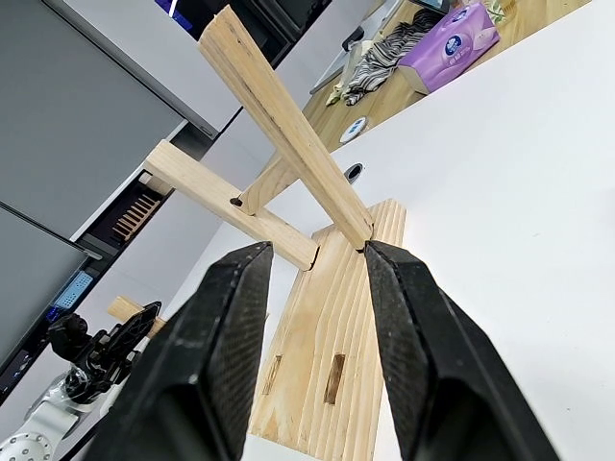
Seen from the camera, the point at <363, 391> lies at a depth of 7.8 in.
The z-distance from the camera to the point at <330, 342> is 9.6 in.
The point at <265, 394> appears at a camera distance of 10.6 in.
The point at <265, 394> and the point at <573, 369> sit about 9.0 in from each other.
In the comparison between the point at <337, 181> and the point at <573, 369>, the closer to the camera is the point at <573, 369>.
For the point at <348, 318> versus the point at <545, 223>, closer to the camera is the point at <545, 223>.
